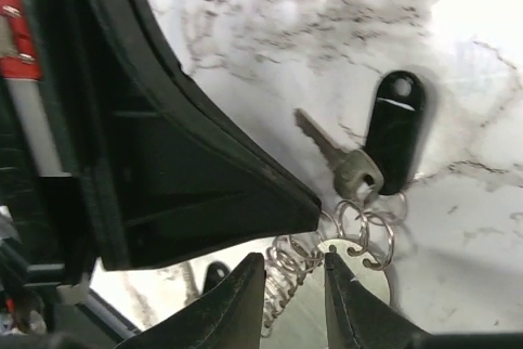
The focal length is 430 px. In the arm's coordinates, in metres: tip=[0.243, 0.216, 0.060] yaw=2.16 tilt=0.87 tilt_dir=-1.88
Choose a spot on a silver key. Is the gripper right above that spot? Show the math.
Silver key: pixel (354, 170)
Spot straight below the gripper: (358, 231)
Error right in the picture ≈ 0.000 m
Error up in the picture ≈ 0.027 m
Picture right, in the arm's axes = (cos(yaw), sin(yaw)) = (cos(2.16), sin(2.16)) = (-0.556, 0.831)
Picture up, in the arm's axes = (-sin(yaw), cos(yaw)) = (-0.831, -0.556)
Move = error right * picture right + error up * picture up = 0.000 * (-0.556, 0.831) + 0.027 * (-0.831, -0.556) = (-0.022, -0.015) m
Goal = tip + move = (0.243, 0.216) + (-0.022, -0.015) = (0.221, 0.201) m
Distance to move = sqrt((-0.022)^2 + (-0.015)^2) = 0.027 m
Lined up (within 0.02 m)? 0.027 >= 0.02, so no
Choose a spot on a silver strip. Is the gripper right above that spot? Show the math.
Silver strip: pixel (24, 92)
Spot straight below the gripper: (358, 231)
Error right in the picture ≈ -0.031 m
Error up in the picture ≈ 0.057 m
Picture right, in the arm's axes = (cos(yaw), sin(yaw)) = (cos(2.16), sin(2.16)) = (-0.556, 0.831)
Picture up, in the arm's axes = (-sin(yaw), cos(yaw)) = (-0.831, -0.556)
Move = error right * picture right + error up * picture up = -0.031 * (-0.556, 0.831) + 0.057 * (-0.831, -0.556) = (-0.030, -0.057) m
Goal = tip + move = (0.243, 0.216) + (-0.030, -0.057) = (0.213, 0.159) m
Distance to move = sqrt((-0.030)^2 + (-0.057)^2) = 0.064 m
Lined up (within 0.02 m)? 0.064 >= 0.02, so no
